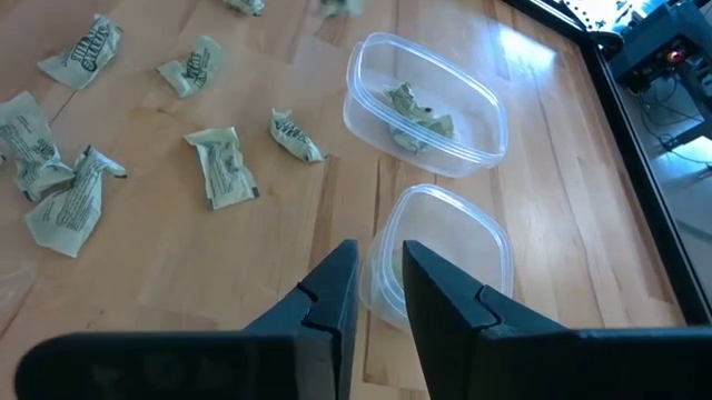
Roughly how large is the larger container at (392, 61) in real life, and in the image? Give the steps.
Actual size ~ 14.4 cm
Edges: (348, 71), (505, 149)
Size in pixels = sqrt((505 - 348)**2 + (149 - 71)**2) = 175 px
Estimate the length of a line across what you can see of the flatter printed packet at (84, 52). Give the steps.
Actual size ~ 5.3 cm
Edges: (57, 80), (114, 23)
Size in pixels = sqrt((114 - 57)**2 + (80 - 23)**2) = 81 px
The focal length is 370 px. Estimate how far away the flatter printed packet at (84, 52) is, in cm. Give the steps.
Distance from the camera = focal length * actual size / size in pixels = 370 * 5.3 / 81 = 24.2 cm
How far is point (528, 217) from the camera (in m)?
0.346
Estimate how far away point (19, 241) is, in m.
0.175
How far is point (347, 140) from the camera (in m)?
0.295
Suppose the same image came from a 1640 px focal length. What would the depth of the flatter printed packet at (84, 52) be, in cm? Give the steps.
Distance from the camera = focal length * actual size / size in pixels = 1640 * 5.3 / 81 = 107.3 cm
